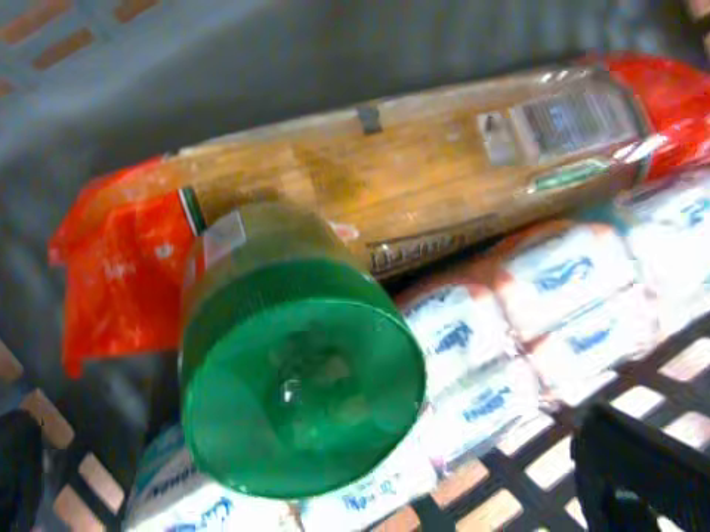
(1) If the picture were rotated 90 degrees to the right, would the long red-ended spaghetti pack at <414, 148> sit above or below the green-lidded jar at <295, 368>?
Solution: Below.
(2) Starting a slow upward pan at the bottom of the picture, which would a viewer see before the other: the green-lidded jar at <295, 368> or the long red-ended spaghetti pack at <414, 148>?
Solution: The green-lidded jar.
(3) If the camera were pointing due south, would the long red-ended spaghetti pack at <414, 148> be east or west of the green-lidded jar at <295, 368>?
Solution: West.
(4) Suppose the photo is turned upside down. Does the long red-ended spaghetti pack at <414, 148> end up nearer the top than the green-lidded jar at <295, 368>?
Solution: No.
